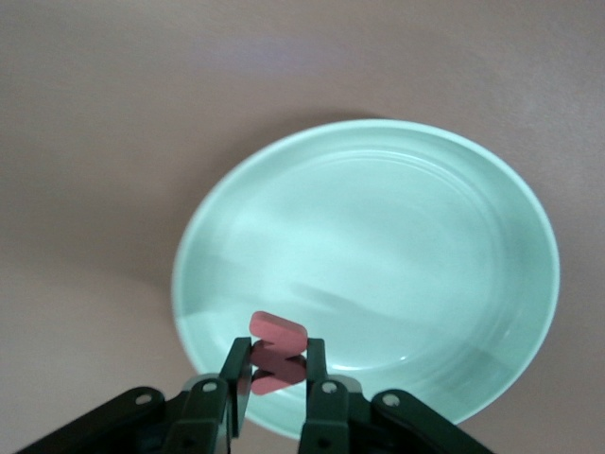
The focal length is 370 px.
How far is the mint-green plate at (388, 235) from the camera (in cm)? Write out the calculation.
Actual size ~ 18.8 cm
Edges: (189, 224), (556, 296)
Size in the image = sqrt((556 - 189)**2 + (296 - 224)**2) = 374 px
Depth = focal length * actual size / size in the image = 370 * 18.8 / 374 = 18.6 cm
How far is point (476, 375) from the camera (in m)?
0.217
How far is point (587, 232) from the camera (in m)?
0.202
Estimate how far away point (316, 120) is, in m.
0.181
